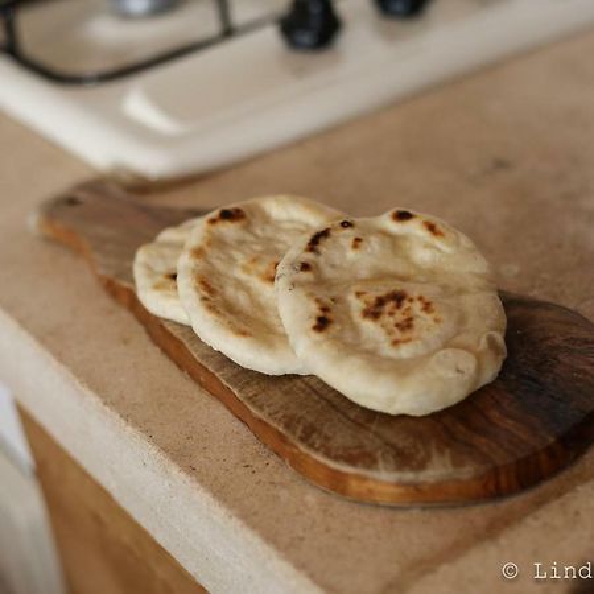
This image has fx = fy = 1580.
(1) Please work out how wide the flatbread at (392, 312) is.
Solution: Close to 14.0 centimeters.
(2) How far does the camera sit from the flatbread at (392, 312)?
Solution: The camera is 92.2 centimeters from the flatbread at (392, 312).
